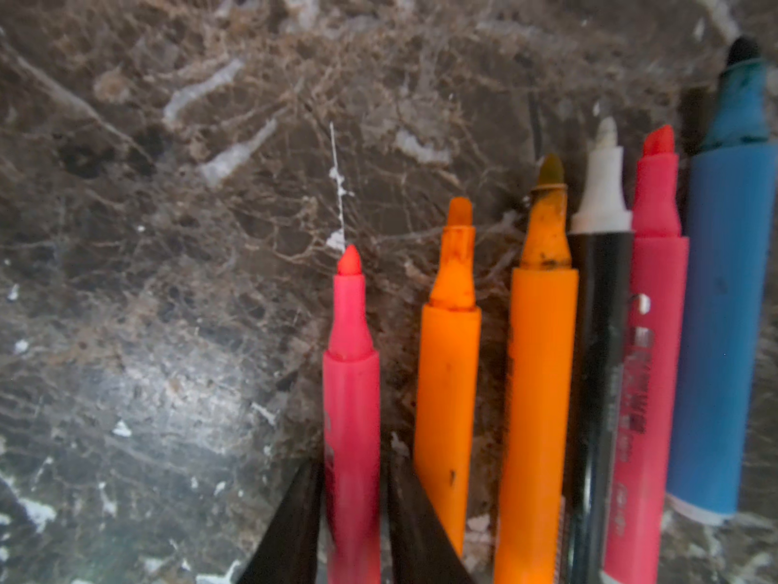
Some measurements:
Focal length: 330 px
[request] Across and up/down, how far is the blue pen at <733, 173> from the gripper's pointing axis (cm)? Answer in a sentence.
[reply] The alignment correction needed for the blue pen at <733, 173> in the gripper frame is 9.5 centimeters to the right and 7.6 centimeters up.
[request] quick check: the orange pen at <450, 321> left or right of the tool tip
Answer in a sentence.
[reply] Compared with the jaws, the orange pen at <450, 321> is off to the right.
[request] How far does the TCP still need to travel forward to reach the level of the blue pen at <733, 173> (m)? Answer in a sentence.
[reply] Only counting the approach direction, the blue pen at <733, 173> is forward of the fingertip plane by 0.024 meters.
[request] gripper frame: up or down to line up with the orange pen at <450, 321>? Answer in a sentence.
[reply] For pointing at the orange pen at <450, 321>, the required vertical shift in the end effector's frame is up.
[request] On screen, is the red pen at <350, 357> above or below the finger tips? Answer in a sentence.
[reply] The red pen at <350, 357> appears above the finger tips in the photo.
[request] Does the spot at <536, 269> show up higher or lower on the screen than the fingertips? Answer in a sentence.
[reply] In the picture, the spot at <536, 269> appears higher than the fingertips.
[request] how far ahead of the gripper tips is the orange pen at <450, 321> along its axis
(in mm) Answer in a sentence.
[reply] Along where the gripper points, the separation between its tips and the orange pen at <450, 321> is 6 millimeters.
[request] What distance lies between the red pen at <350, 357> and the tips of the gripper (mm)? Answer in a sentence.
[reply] The distance separating the red pen at <350, 357> from the fingertips is 38 millimeters.
